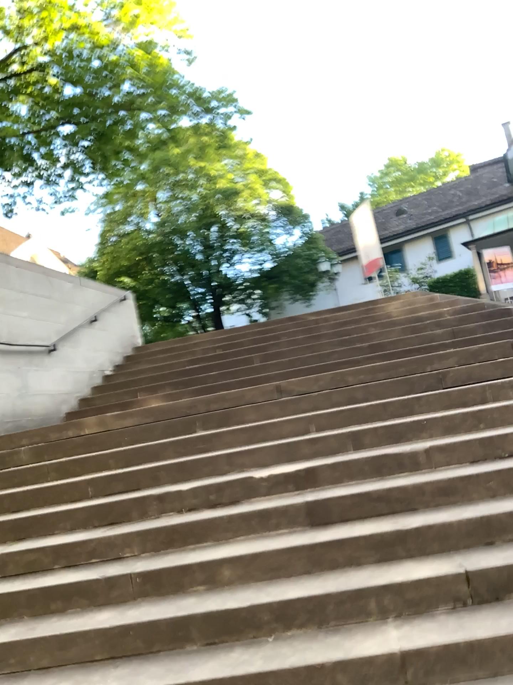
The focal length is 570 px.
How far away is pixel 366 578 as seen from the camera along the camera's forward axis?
2.65 meters

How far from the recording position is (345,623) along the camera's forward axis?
246 centimetres

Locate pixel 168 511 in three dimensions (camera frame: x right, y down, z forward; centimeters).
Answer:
(-54, 109, 356)

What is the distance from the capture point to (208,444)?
14.1 feet

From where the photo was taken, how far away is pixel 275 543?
306cm

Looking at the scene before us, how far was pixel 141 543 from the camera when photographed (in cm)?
327

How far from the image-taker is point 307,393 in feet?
15.7

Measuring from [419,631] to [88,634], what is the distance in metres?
1.51

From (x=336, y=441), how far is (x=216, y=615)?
163 cm

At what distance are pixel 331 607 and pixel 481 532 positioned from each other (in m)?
0.85

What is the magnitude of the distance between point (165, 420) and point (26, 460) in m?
1.13

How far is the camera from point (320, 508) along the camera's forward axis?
3.29 m

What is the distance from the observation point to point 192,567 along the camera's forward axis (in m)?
3.01

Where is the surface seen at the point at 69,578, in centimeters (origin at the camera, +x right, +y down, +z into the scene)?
(-99, 129, 305)

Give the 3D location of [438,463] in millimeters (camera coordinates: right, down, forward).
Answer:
(1111, 775, 3473)

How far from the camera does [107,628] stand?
270 cm
